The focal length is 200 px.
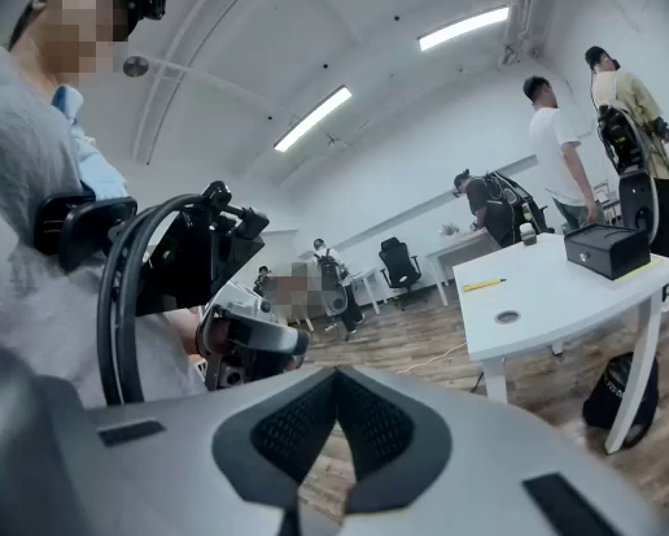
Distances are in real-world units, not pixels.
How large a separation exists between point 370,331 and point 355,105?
3.207 metres

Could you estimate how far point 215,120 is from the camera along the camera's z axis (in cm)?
196.6

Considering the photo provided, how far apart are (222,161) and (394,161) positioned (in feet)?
8.844

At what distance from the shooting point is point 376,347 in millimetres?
2080

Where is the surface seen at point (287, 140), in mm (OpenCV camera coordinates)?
(-580, -1571, 2158)

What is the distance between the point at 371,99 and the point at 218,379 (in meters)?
3.384

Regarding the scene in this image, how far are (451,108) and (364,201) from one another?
2.067m

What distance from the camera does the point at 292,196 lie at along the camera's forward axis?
384.1 cm

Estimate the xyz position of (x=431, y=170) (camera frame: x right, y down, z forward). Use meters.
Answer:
(1.473, -1.489, 2.668)

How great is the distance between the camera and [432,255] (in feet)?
7.826

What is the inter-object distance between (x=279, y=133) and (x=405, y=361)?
3298mm

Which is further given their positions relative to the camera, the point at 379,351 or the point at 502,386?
the point at 379,351

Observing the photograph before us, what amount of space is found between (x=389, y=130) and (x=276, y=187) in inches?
88.12

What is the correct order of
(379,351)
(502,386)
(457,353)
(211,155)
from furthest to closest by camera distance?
1. (211,155)
2. (379,351)
3. (457,353)
4. (502,386)

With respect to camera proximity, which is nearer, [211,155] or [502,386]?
[502,386]

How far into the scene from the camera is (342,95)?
1.748 m

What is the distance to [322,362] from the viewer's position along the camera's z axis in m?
2.198

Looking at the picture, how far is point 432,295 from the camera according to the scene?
289.4 cm

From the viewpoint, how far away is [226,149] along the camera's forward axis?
7.983 ft

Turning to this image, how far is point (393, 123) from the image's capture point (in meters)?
2.712

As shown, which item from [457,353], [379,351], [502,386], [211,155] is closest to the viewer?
[502,386]

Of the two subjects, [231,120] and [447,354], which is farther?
[231,120]

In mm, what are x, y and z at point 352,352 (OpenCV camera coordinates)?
(206, 986, 2190)
